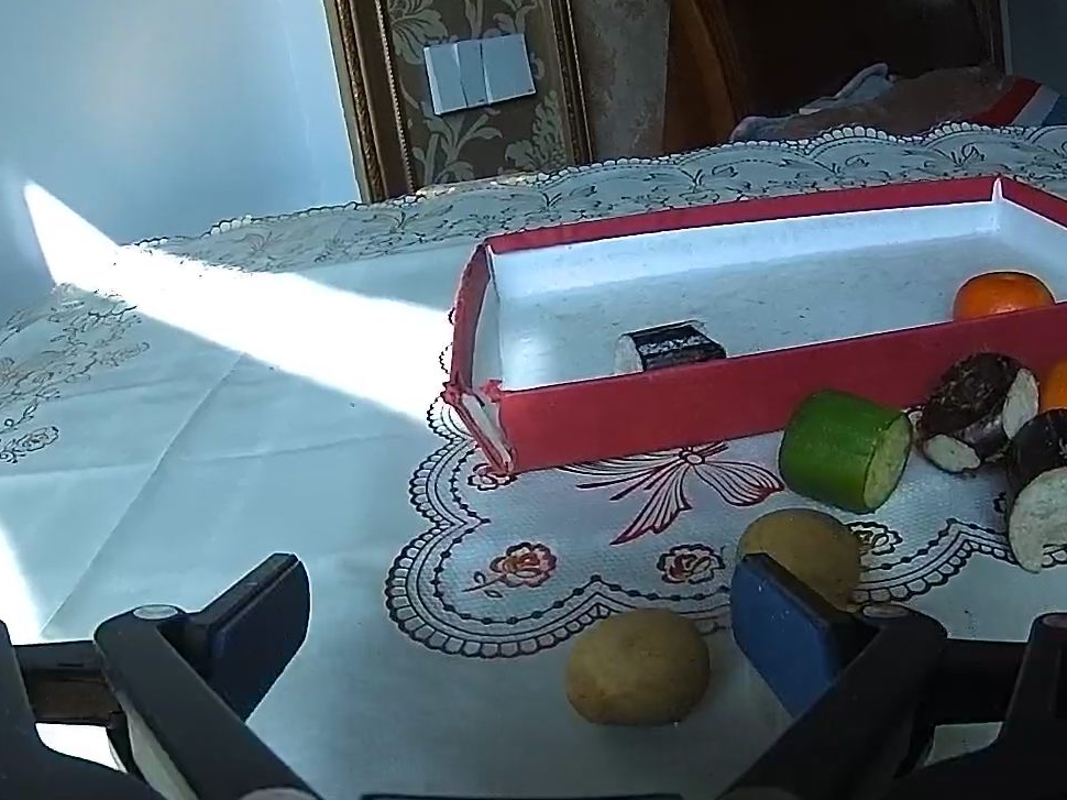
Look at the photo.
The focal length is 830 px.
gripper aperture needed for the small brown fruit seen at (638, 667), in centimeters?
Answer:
3.1 cm
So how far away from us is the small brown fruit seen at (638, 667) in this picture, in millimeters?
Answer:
Roughly 159 mm.
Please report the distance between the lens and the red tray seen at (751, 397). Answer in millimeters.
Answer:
259 mm or so.
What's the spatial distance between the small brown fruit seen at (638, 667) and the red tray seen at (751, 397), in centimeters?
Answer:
roughly 12.3 cm
